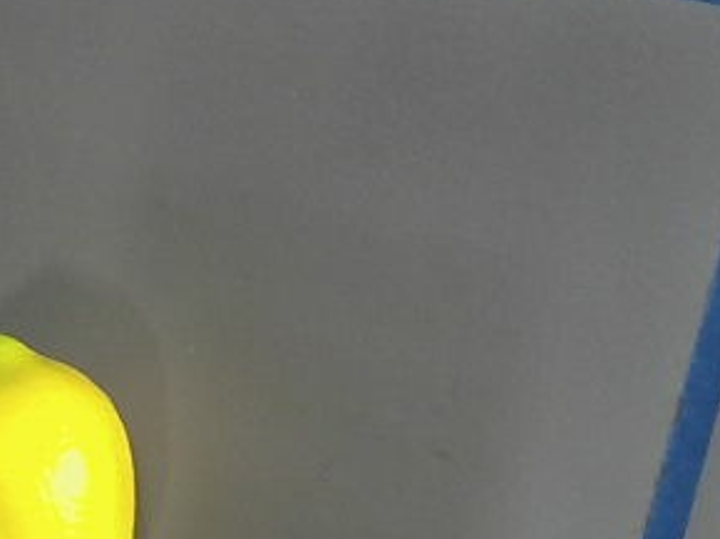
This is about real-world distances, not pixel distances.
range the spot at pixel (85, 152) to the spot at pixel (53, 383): 7cm
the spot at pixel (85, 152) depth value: 33cm
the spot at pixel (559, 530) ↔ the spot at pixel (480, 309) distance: 6cm
